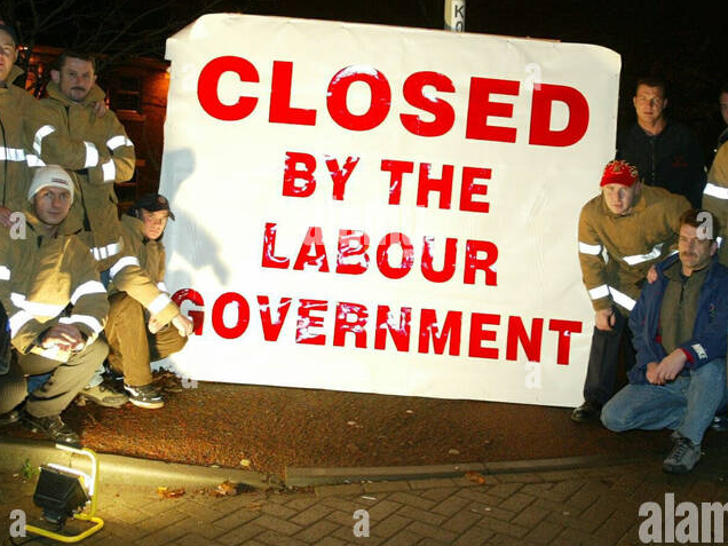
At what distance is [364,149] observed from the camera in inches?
243

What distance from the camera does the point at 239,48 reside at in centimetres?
620

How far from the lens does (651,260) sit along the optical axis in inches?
226

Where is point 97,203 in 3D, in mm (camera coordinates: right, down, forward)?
(-1625, -426, 5728)

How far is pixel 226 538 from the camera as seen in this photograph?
13.6 ft

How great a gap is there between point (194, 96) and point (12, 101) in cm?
135

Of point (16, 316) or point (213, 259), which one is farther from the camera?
point (213, 259)

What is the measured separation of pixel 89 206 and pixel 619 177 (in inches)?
126

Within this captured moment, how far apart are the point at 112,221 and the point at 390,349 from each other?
195 centimetres

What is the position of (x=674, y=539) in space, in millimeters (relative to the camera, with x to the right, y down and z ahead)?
(1449, 1243, 4362)

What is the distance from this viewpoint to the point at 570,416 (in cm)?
603

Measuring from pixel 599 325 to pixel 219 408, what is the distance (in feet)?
7.95

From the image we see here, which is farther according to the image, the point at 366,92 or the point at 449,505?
the point at 366,92

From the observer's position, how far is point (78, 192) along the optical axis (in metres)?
5.51

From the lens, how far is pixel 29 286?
4.95 meters

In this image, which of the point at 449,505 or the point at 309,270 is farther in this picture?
the point at 309,270

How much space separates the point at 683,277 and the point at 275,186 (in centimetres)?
262

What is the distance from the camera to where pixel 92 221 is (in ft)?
18.7

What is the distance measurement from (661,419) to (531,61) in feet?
7.94

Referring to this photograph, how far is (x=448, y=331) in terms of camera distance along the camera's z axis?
618 centimetres

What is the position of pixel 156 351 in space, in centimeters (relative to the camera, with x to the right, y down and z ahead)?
(-134, 51, 605)
